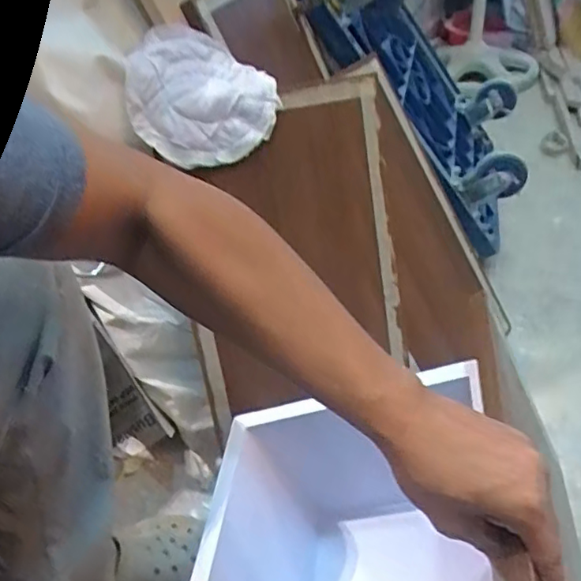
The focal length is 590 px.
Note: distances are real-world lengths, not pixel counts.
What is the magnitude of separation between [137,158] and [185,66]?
1.248 feet

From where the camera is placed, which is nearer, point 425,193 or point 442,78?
point 425,193

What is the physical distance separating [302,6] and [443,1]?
176.0 centimetres

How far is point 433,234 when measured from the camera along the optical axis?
3.430ft

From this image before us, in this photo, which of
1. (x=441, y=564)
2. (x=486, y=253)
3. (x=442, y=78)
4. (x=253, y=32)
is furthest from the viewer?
(x=442, y=78)

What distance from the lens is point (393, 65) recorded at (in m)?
1.179

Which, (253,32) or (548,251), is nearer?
(253,32)

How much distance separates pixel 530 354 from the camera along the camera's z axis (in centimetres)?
107.8

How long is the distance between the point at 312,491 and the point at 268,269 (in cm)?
51.2

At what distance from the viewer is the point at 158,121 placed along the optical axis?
0.683m

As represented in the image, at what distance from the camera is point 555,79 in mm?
2122

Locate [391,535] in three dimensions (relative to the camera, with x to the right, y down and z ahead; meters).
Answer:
(0.126, 0.306, 0.742)

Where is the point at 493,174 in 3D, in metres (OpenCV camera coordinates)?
(0.390, -0.222, 1.139)

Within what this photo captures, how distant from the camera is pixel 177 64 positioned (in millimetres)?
708

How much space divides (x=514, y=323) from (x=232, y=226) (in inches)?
35.66

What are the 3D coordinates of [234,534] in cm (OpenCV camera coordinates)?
(-6.3, 27.2, 66.2)

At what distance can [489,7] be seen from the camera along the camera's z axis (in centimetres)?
245.2

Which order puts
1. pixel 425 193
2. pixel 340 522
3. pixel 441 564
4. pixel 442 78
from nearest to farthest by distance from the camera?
1. pixel 441 564
2. pixel 340 522
3. pixel 425 193
4. pixel 442 78

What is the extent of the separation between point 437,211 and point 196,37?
521 mm

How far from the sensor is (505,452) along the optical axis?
0.380 m

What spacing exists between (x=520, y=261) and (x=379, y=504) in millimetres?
733

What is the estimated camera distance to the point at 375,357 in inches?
15.60

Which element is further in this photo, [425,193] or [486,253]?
[486,253]
